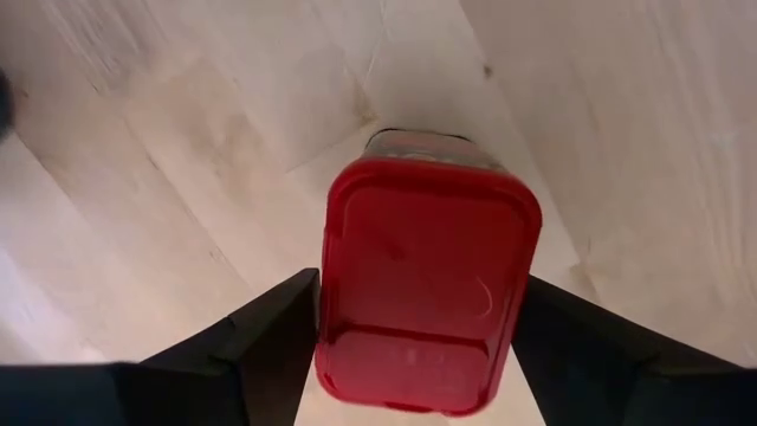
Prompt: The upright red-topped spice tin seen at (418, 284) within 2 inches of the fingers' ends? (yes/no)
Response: yes

